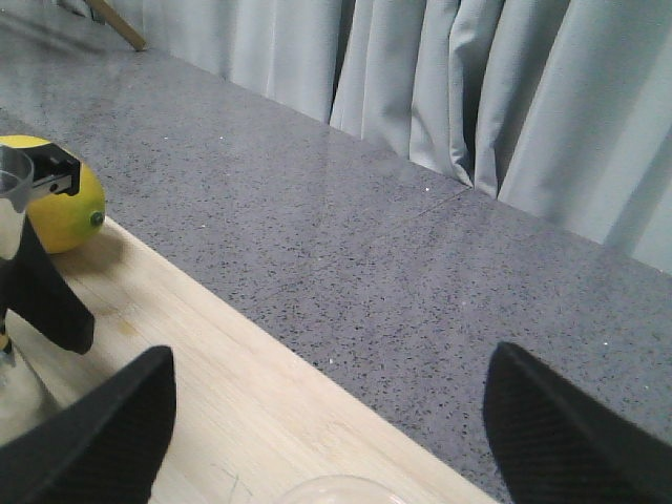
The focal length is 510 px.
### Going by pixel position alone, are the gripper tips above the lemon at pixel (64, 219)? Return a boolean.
false

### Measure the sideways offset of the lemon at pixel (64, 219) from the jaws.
5.6 inches left

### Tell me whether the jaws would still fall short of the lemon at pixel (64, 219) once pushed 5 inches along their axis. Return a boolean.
true

